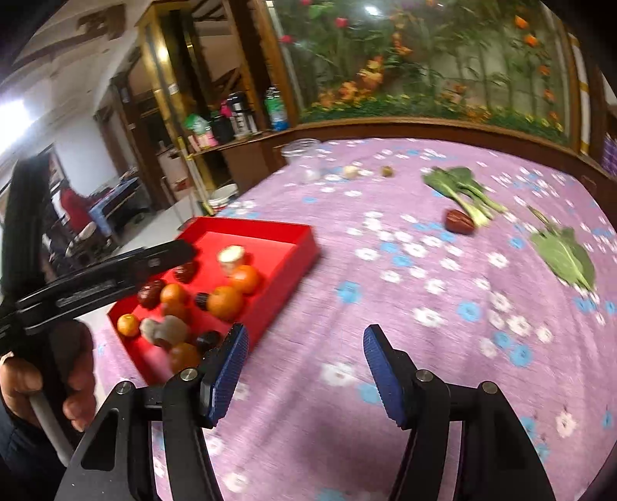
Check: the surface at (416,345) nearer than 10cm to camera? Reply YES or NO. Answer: NO
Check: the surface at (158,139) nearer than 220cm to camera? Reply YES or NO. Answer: NO
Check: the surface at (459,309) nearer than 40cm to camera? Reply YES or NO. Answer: YES
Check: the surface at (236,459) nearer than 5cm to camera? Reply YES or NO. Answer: NO
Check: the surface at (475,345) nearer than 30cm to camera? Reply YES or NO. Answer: YES
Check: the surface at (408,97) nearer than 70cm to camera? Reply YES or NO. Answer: NO
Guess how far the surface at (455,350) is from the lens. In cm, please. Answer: 15.8
